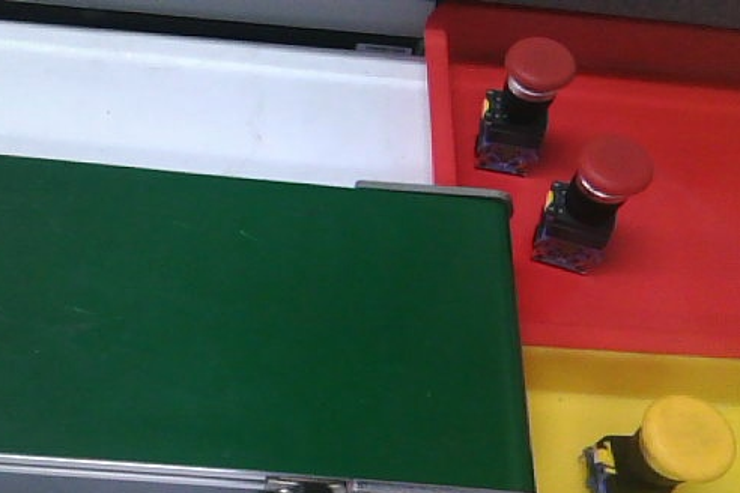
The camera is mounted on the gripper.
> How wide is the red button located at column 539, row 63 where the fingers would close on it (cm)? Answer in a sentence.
The span of the red button located at column 539, row 63 from edge to edge is 3.7cm.
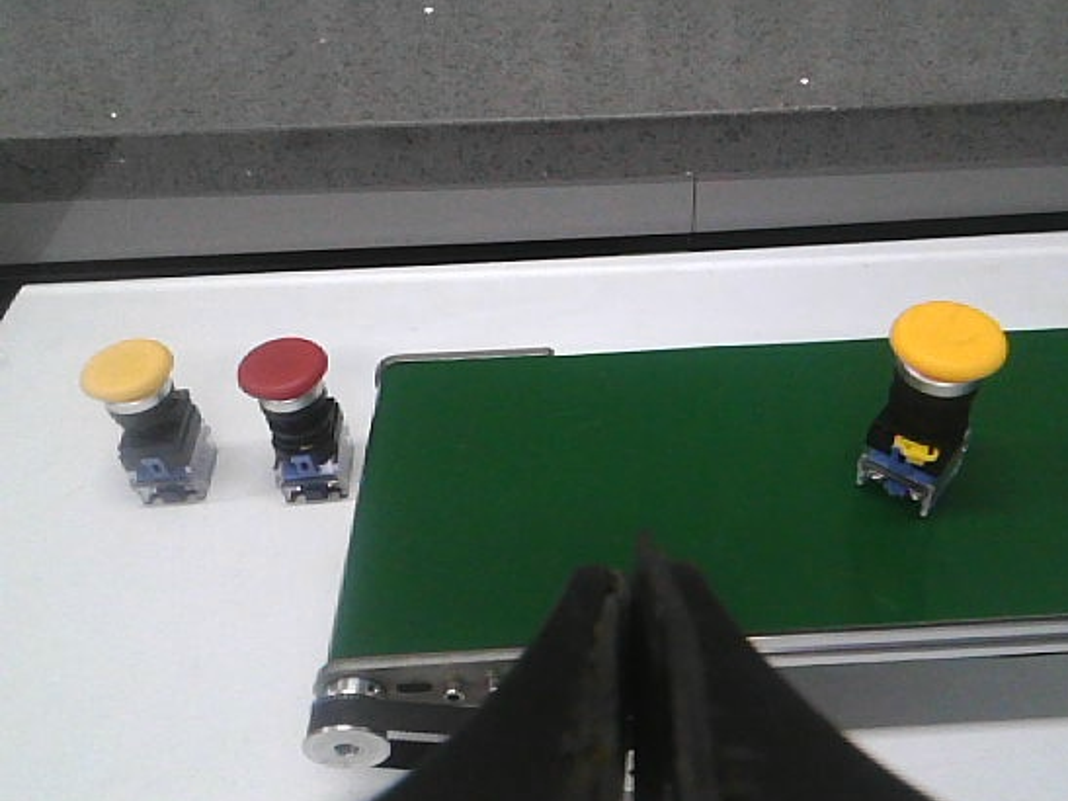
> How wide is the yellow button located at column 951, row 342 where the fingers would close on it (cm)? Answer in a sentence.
The span of the yellow button located at column 951, row 342 from edge to edge is 3.7cm.
